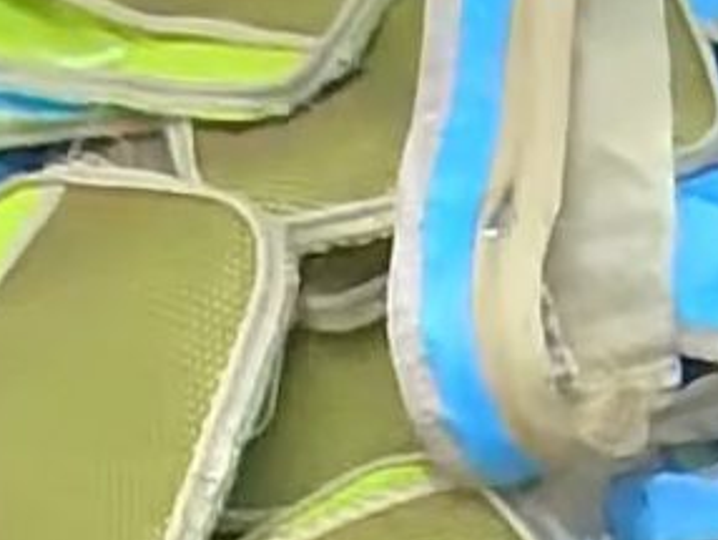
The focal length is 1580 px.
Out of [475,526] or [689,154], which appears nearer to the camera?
[475,526]

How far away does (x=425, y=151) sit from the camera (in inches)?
20.52

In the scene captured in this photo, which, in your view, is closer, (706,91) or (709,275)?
(709,275)

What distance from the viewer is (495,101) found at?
511mm

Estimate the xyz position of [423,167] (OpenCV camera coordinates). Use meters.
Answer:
(0.021, -0.033, 0.518)

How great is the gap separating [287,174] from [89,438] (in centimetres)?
11.9

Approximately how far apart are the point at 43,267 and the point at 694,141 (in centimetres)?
23.0

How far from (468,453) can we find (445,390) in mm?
22

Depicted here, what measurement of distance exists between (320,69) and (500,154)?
0.097 meters

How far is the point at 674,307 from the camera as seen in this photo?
510mm

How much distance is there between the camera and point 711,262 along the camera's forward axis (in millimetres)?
512

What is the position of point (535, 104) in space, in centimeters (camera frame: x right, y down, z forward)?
(5.5, -5.1, 49.3)

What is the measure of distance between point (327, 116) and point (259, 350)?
104mm

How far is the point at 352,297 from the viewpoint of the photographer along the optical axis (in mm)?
559

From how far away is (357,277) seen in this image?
0.557m

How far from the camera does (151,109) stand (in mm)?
574

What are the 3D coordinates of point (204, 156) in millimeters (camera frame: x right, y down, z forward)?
(-55, -40, 579)

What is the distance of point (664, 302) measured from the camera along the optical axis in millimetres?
514

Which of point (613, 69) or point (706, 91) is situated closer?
point (613, 69)

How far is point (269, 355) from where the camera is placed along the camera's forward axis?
0.496 m
